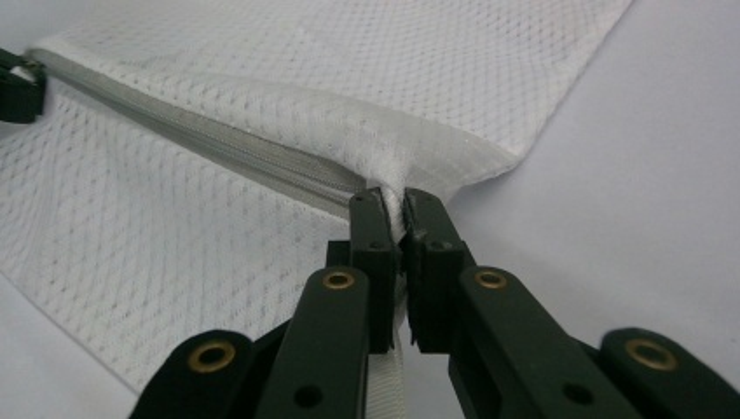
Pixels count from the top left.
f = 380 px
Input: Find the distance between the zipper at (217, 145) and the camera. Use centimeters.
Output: 16.5 cm from the camera.
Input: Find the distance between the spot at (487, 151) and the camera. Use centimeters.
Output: 16.8 cm from the camera.
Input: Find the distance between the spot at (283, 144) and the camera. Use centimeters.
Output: 14.8 cm from the camera.
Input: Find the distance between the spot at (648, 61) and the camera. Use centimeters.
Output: 20.2 cm from the camera.
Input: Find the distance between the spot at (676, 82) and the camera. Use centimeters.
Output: 19.1 cm from the camera.
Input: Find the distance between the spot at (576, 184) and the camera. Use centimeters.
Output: 16.5 cm from the camera.
